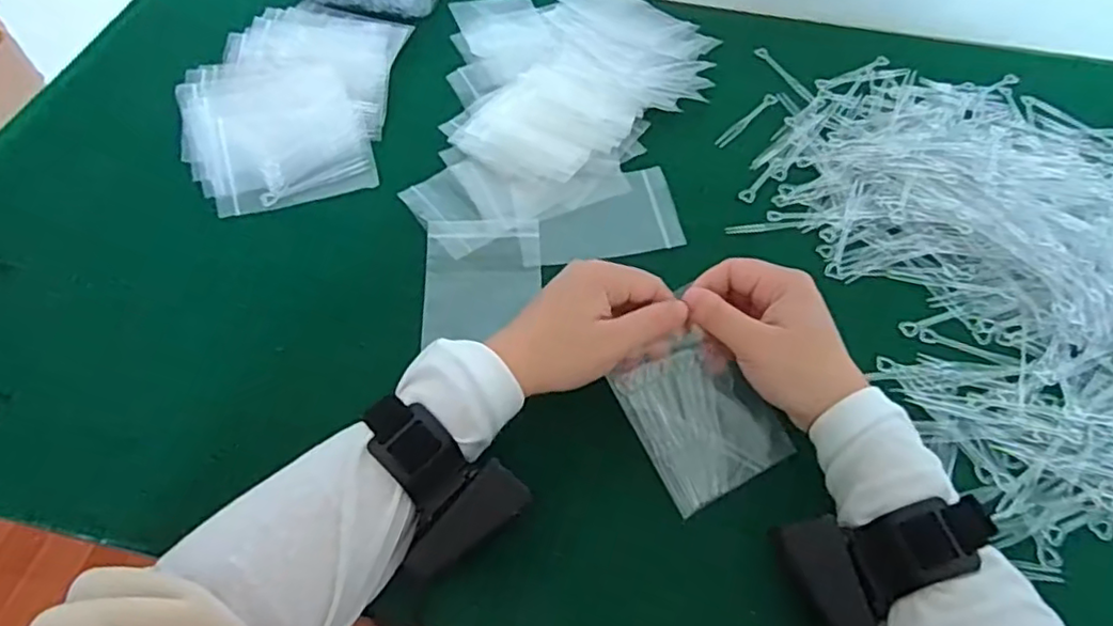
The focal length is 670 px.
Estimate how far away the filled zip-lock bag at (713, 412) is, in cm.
39.8
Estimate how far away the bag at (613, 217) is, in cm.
51.5
